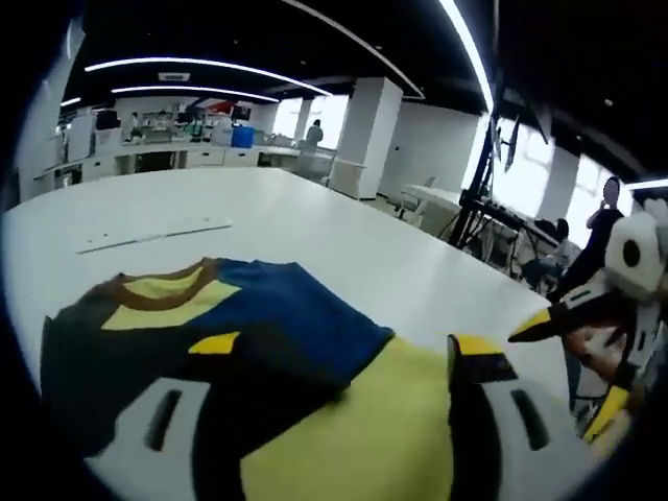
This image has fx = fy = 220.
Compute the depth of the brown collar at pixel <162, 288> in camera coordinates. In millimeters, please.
165 millimeters
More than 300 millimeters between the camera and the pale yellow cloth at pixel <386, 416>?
no
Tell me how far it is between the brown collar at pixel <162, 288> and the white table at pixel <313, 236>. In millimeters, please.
261 millimeters
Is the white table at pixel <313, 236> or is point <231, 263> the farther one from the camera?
the white table at pixel <313, 236>
